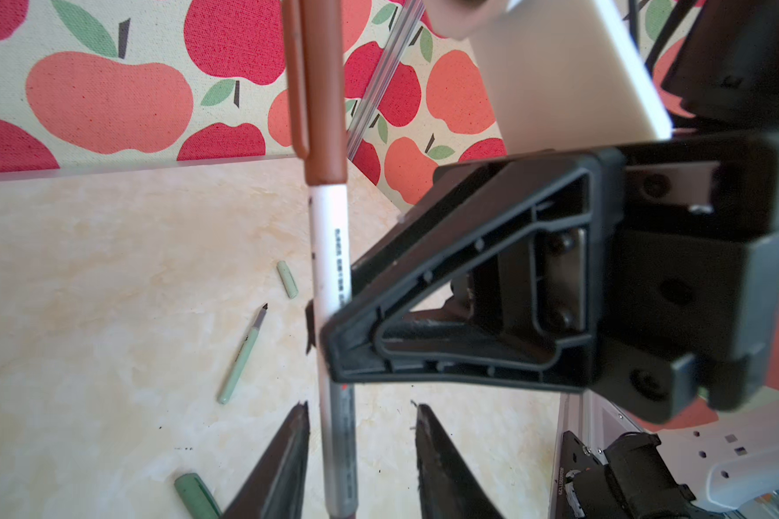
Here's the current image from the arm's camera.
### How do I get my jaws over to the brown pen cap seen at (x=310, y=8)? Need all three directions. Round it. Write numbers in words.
Left: zero inches, up: four inches, forward: one inch

